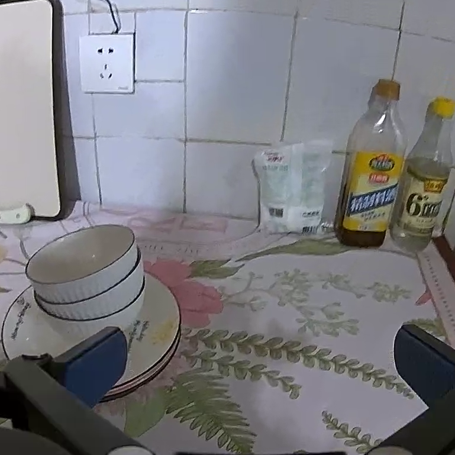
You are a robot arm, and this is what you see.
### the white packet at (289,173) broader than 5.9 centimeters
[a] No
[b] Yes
b

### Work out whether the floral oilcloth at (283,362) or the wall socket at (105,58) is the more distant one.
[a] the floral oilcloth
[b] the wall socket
b

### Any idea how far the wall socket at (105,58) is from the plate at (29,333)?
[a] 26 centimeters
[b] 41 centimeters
b

